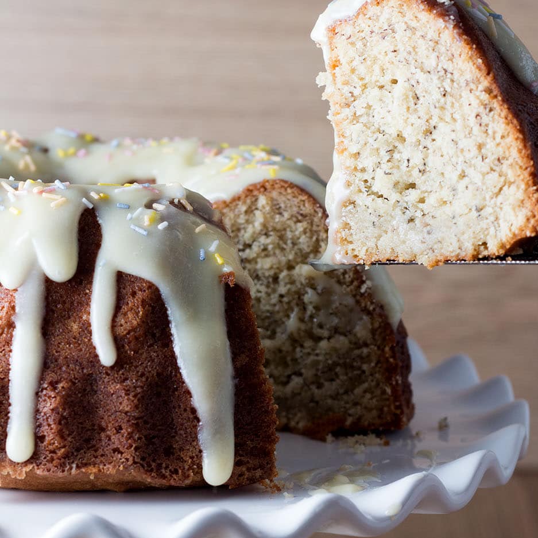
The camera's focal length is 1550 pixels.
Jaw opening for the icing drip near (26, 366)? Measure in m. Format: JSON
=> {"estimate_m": 0.009}
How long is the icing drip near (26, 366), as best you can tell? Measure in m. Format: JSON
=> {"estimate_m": 0.058}
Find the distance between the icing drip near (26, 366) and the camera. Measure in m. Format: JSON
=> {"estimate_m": 0.463}
